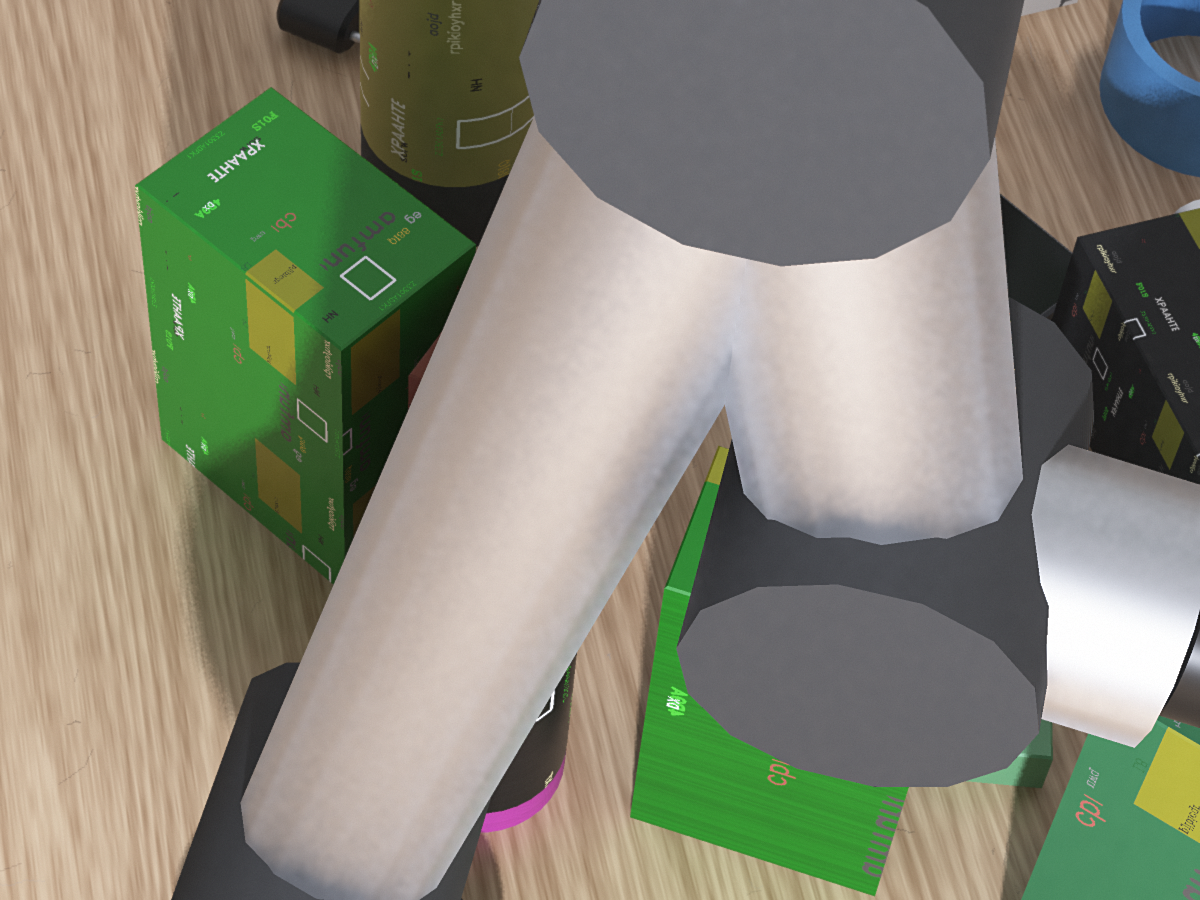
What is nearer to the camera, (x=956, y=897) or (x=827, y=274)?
(x=827, y=274)

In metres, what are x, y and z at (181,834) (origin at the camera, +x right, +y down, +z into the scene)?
(-0.151, 0.138, 1.054)

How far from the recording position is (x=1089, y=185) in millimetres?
1257

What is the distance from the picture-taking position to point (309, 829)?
82.8cm

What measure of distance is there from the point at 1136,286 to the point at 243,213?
0.348 m

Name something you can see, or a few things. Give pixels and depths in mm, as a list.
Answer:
- plug [322,22]: 1259 mm

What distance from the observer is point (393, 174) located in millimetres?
1188

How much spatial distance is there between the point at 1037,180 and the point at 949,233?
2.269 feet

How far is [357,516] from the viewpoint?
1080mm

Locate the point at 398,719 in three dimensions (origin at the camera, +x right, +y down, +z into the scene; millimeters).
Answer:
(-52, 70, 759)

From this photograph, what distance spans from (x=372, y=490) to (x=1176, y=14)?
17.94 inches

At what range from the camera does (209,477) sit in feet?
3.739

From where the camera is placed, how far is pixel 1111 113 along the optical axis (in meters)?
1.275

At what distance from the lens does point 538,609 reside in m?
0.704

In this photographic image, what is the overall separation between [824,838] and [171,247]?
31.1 centimetres

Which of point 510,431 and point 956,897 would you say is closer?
point 510,431

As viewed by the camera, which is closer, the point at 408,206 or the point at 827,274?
the point at 827,274

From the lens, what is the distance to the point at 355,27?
126.8 cm
